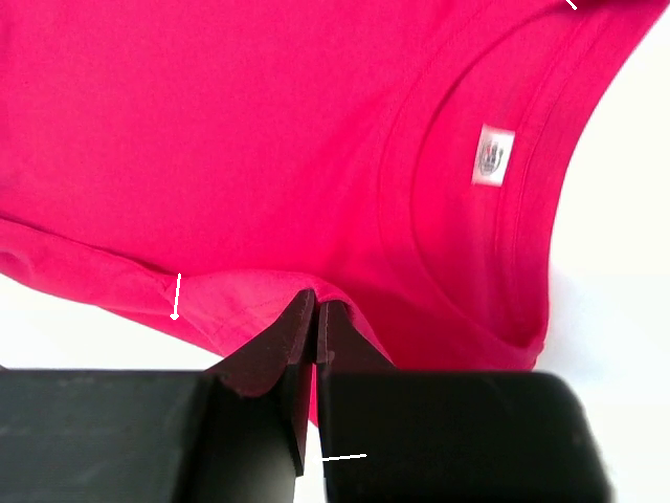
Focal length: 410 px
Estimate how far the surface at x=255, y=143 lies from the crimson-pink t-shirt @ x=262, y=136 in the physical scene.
0.6 centimeters
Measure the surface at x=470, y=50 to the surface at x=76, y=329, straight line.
36.3 centimeters
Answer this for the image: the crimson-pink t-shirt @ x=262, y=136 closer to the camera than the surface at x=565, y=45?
no
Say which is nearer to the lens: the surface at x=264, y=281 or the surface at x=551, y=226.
the surface at x=551, y=226
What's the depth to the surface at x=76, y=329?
34.8 centimeters
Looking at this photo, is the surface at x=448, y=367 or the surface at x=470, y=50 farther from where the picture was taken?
the surface at x=448, y=367
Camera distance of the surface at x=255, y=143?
25.5 centimeters
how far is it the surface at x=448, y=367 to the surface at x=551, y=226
9.6 centimeters
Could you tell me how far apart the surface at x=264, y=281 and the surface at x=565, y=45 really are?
20.1 centimeters
